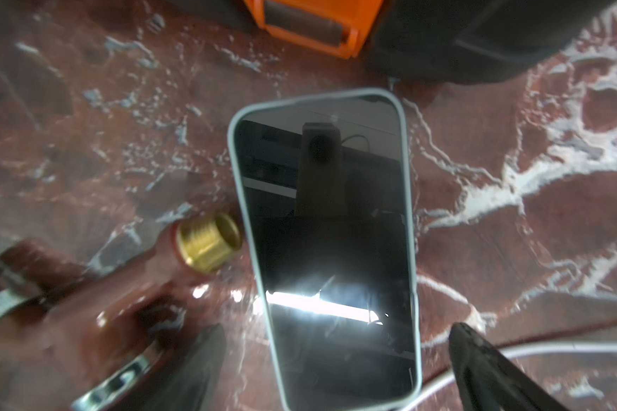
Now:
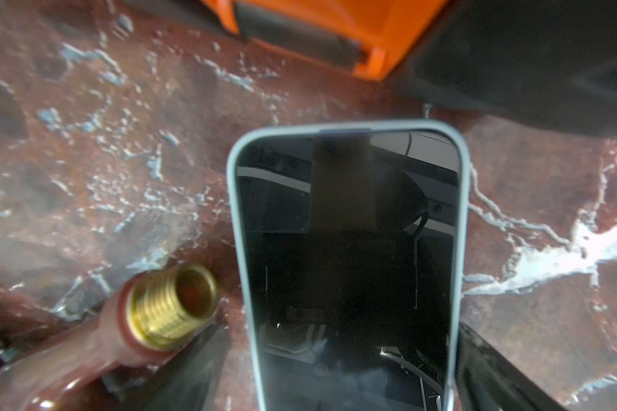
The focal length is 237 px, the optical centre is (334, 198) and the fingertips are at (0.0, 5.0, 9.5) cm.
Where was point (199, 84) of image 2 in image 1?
[218, 67]
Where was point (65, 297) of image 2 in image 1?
[100, 251]
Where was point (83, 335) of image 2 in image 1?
[139, 265]
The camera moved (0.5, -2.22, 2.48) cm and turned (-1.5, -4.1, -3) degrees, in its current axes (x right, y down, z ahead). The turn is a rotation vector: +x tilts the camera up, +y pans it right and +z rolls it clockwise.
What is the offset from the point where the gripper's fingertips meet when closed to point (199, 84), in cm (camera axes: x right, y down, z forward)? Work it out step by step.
Match in image 1: (218, 67)
Lens distortion: small
Without the rotation = (218, 67) rotated by (1.5, 4.1, 3) degrees = (244, 58)
Disparity in x = 244 - 199 = 45 px
Pixels from centre = 244 - 334 = -90 px
Depth = (focal length · move right - pixels from centre · move ahead) / disparity = (237 · 0.5 - (-90) · 2.48) / 45 = (118.5 - (-223.2)) / 45 = 341.7 / 45 = 7.6 cm
Right of the camera ≈ -4.3 cm
Down from the camera ≈ -3.4 cm
From the fingertips = (right, down, depth) - fingertips = (-4.3, -3.4, 7.6) - (0.0, 5.0, 9.5) = (-4.3, -8.4, -1.9) cm
Between the fingers? no
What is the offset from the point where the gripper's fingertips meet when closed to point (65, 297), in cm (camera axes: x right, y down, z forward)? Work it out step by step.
Match in image 1: (100, 251)
Lens distortion: small
Without the rotation = (100, 251) rotated by (1.5, 4.1, 3) degrees = (130, 230)
Disparity in y = 230 - 297 = -67 px
Pixels from centre = 230 - 198 = 32 px
Depth = (focal length · move down - pixels from centre · move ahead) / disparity = (237 · (-2.22) - 32 · 2.48) / (-67) = (-526.14 - 79.36) / (-67) = -605.5 / (-67) = 9.0 cm
Right of the camera ≈ -10.3 cm
Down from the camera ≈ 3.5 cm
From the fingertips = (right, down, depth) - fingertips = (-10.3, 3.5, 9.0) - (0.0, 5.0, 9.5) = (-10.3, -1.5, -0.5) cm
Between the fingers? no
